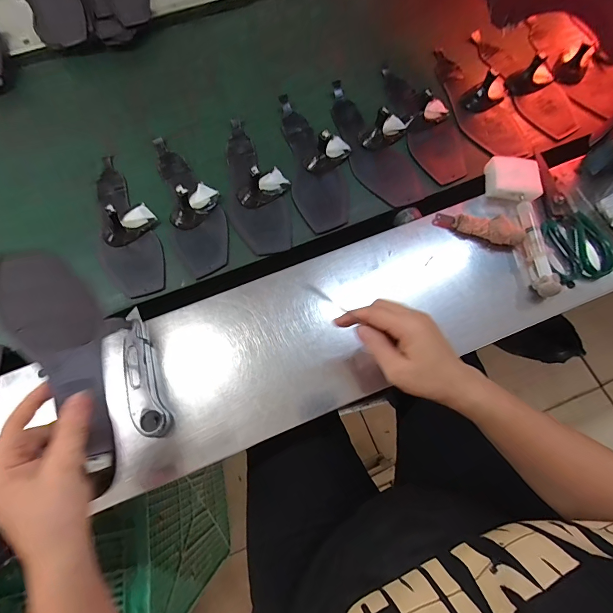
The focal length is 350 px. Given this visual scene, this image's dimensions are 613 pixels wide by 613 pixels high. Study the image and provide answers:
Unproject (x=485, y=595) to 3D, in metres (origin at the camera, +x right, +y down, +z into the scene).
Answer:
(0.114, 0.184, 0.221)

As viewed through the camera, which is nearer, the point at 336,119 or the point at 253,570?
the point at 253,570

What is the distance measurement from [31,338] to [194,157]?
0.378 meters

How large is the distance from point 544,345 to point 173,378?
31.01 inches

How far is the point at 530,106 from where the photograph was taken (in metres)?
0.619

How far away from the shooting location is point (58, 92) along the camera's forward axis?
2.110ft

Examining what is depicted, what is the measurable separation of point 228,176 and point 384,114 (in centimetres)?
26.3

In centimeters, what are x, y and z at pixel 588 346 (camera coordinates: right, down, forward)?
(115.4, 16.3, 142.3)

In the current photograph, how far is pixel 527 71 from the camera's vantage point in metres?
0.603

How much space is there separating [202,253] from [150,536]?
491mm

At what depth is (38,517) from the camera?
257mm

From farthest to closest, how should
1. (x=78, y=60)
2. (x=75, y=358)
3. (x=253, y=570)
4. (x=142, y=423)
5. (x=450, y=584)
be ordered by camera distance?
(x=78, y=60) > (x=253, y=570) > (x=142, y=423) > (x=75, y=358) > (x=450, y=584)

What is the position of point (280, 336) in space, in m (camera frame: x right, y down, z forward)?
(-0.033, 0.039, 0.448)

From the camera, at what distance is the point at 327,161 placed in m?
0.555

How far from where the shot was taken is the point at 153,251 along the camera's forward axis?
514 mm

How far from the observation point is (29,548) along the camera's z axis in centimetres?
25.5

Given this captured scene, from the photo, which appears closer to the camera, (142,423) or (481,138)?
(142,423)

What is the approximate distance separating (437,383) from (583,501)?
0.535 ft

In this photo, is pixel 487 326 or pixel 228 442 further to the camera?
pixel 487 326

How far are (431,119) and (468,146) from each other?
0.080 metres

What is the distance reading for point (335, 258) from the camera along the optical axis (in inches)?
18.98

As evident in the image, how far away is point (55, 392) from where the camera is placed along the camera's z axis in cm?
31.3

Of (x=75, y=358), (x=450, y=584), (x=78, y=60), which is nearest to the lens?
(x=450, y=584)
